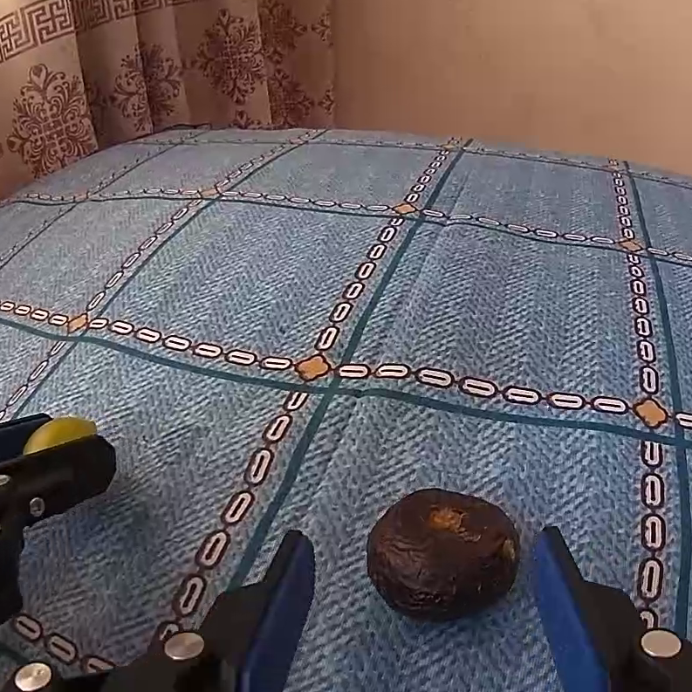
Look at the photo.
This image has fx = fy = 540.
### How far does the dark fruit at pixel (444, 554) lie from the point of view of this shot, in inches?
4.9in.

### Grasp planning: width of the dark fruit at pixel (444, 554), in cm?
3.8cm.

